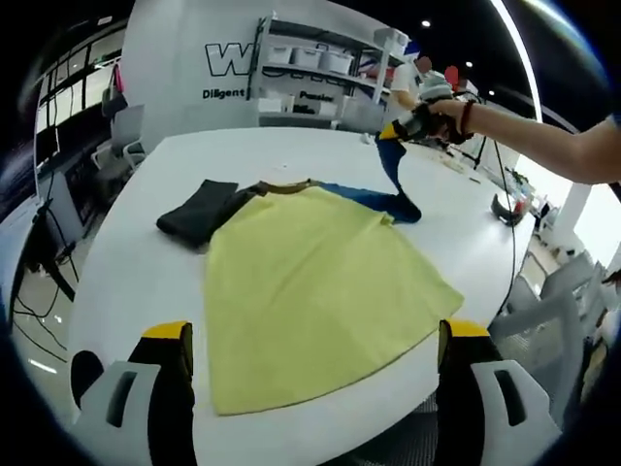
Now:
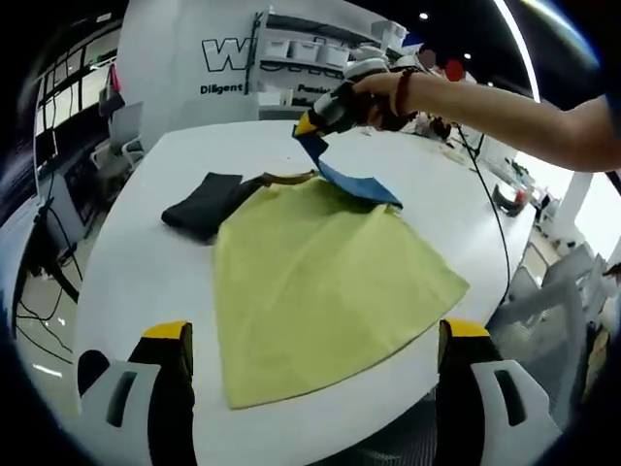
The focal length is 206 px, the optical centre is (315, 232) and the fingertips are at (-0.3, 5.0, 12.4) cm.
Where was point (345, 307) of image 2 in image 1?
[336, 319]
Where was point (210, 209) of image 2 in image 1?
[204, 217]
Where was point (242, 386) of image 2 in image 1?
[229, 393]
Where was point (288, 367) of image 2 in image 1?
[275, 377]
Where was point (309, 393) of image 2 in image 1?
[295, 404]
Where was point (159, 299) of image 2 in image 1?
[151, 304]
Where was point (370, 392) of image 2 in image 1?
[356, 405]
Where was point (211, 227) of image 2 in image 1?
[203, 235]
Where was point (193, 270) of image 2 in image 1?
[184, 278]
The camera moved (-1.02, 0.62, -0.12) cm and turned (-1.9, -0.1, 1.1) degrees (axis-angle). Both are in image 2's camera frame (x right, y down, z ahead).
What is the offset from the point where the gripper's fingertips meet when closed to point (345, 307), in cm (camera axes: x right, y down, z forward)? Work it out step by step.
Match in image 1: (336, 319)
Lens distortion: small
Without the rotation = (336, 319) rotated by (1.9, 0.1, -1.1) degrees = (338, 311)
Shift in x = 338 − 345 = -7 px, too small to triangulate
Estimated depth ≈ 22.9 cm
Right of the camera ≈ 3.6 cm
Down from the camera ≈ 8.7 cm
Offset = (right, down, depth) − fingertips = (3.6, 8.7, 22.9) − (-0.3, 5.0, 12.4) = (3.9, 3.7, 10.5) cm
If I closed now, would that point be between the fingertips? no
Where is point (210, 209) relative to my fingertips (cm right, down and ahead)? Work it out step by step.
Match in image 1: (204, 217)
Lens distortion: too large to triangulate
Estimated depth ≈ 29.6 cm
Right of the camera ≈ -16.7 cm
Down from the camera ≈ -3.8 cm
Offset = (right, down, depth) − fingertips = (-16.7, -3.8, 29.6) − (-0.3, 5.0, 12.4) = (-16.4, -8.8, 17.2) cm
If I closed now, would that point be between the fingertips? no
